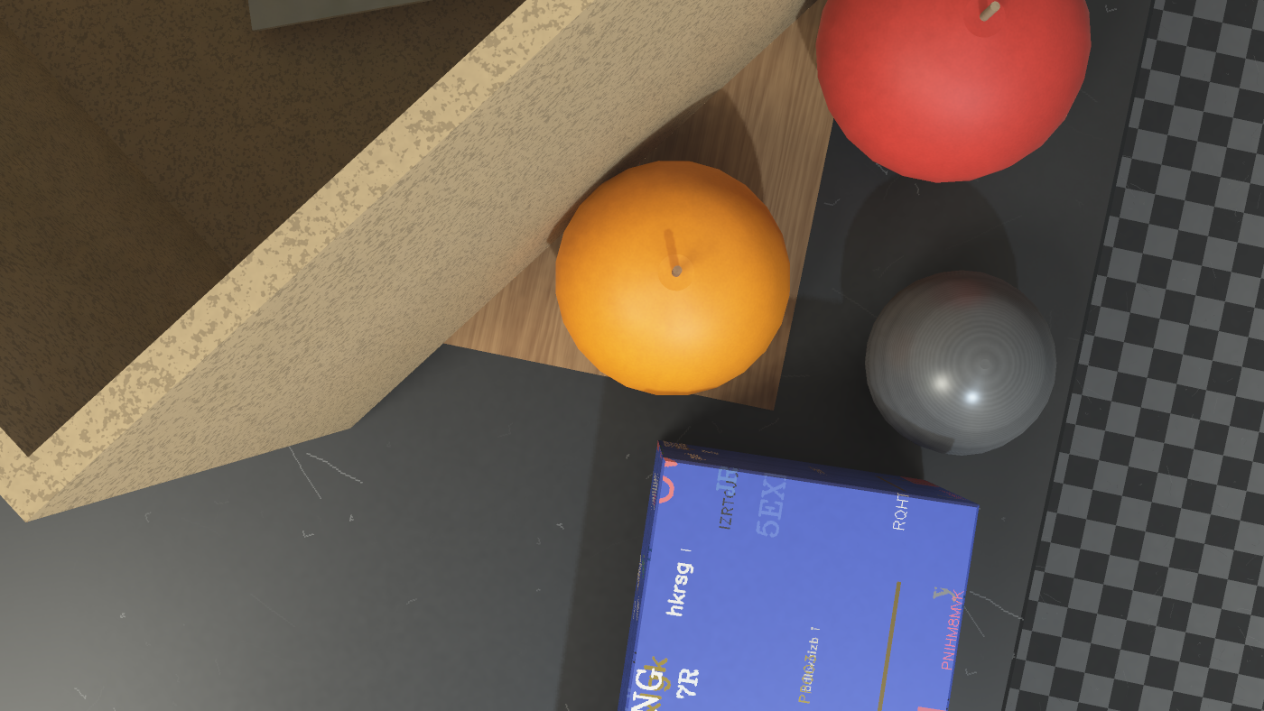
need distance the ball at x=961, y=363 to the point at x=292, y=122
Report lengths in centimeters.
Around 22.5 cm.
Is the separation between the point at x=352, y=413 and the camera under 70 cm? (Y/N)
Y.
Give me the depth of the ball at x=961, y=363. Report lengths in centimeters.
Around 35.5 cm.
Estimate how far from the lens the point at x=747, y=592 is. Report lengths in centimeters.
Around 34.6 cm.
